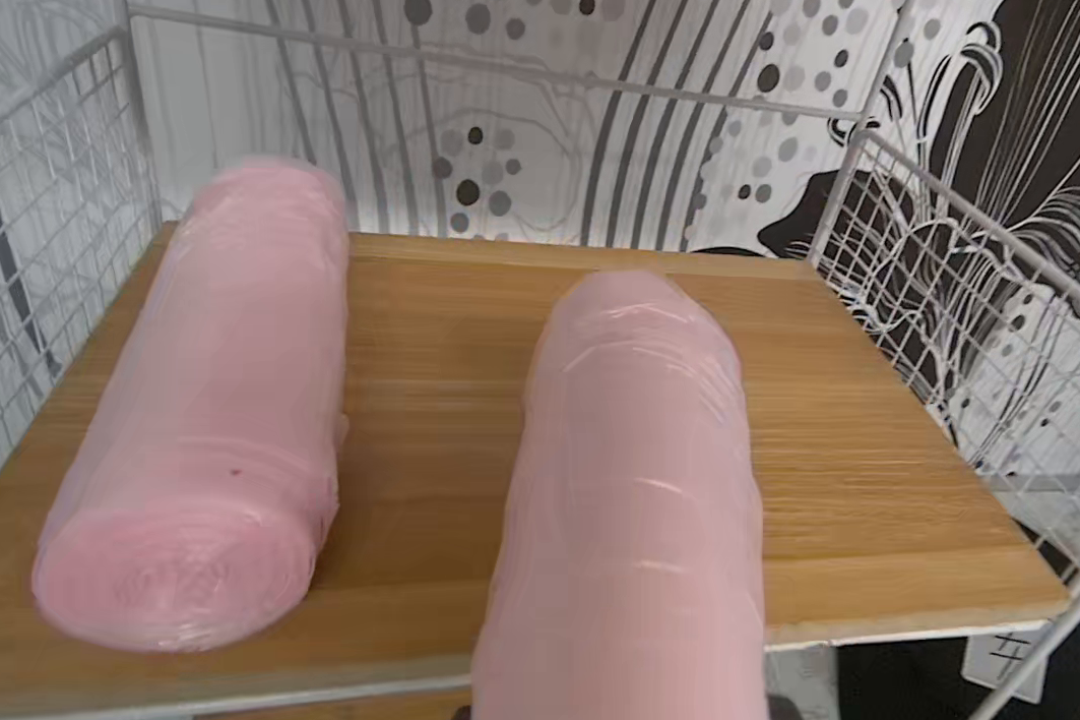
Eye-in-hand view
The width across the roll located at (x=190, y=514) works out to 0.053 m.
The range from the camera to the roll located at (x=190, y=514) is 0.130 m.
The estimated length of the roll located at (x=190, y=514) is 0.135 m.
